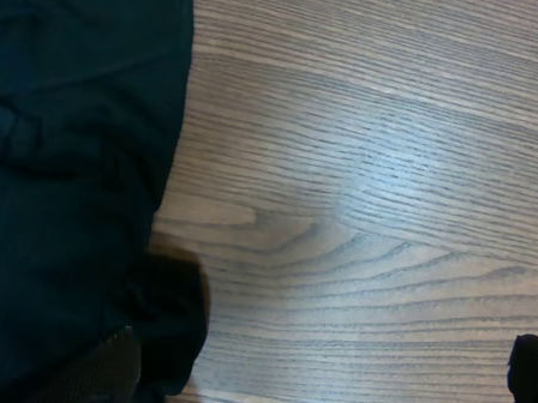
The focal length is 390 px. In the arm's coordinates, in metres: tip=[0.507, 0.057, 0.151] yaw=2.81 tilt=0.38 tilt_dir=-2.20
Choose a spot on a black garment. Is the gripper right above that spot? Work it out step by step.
Black garment: pixel (65, 64)
Where the gripper would land: (296, 240)
Gap right in the image ~ -0.126 m
Gap up in the image ~ 0.101 m
Image right, in the arm's axes = (cos(yaw), sin(yaw)) = (cos(2.81), sin(2.81)) = (-0.946, 0.326)
Image up, in the arm's axes = (-sin(yaw), cos(yaw)) = (-0.326, -0.946)
Move = gap right * image right + gap up * image up = -0.126 * (-0.946, 0.326) + 0.101 * (-0.326, -0.946) = (0.086, -0.137) m
Goal = tip + move = (0.507, 0.057) + (0.086, -0.137) = (0.593, -0.080) m
Distance to move = sqrt(0.086**2 + (-0.137)**2) = 0.162 m
Lined up (within 0.02 m)? 0.162 >= 0.02, so no
